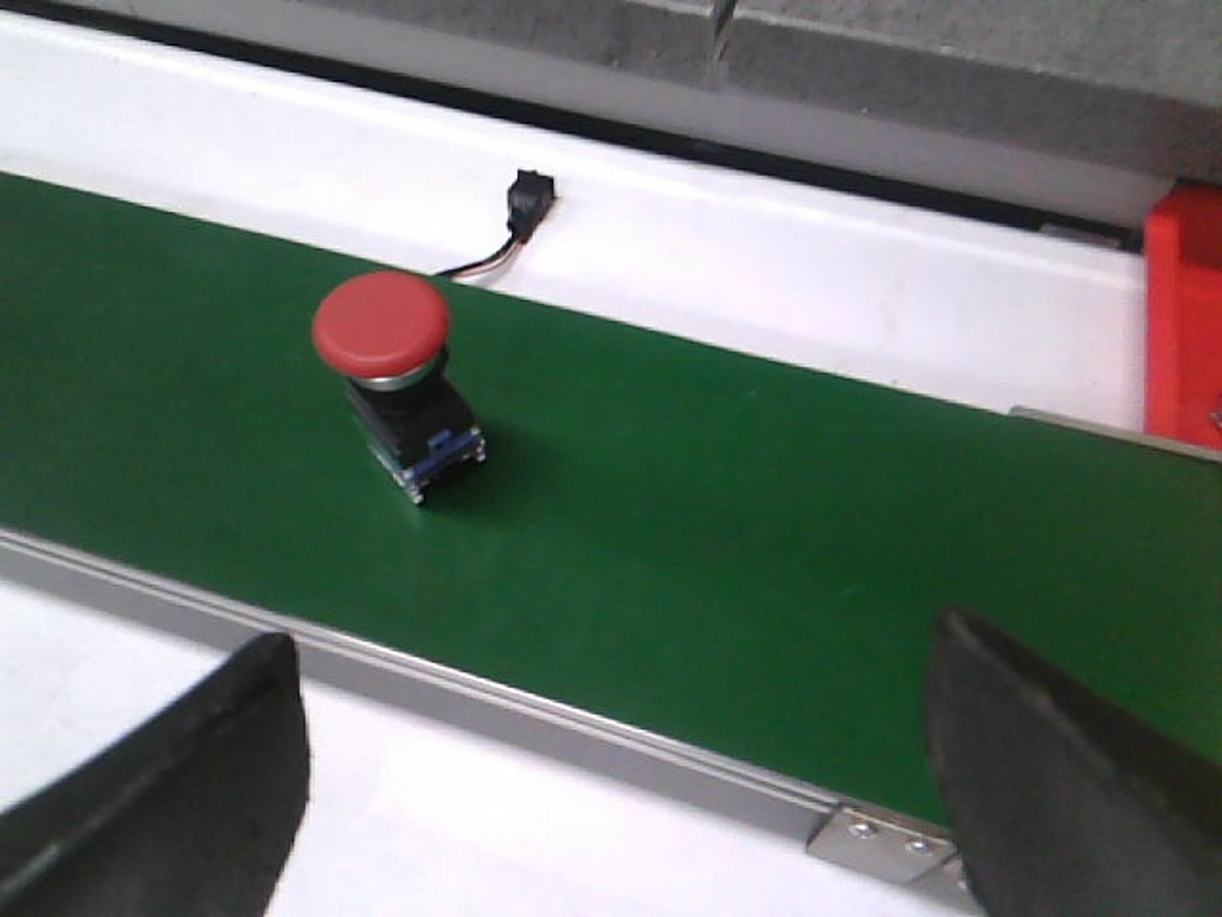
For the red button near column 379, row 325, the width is 3.5 cm.
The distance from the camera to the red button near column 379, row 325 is 25.0 cm.
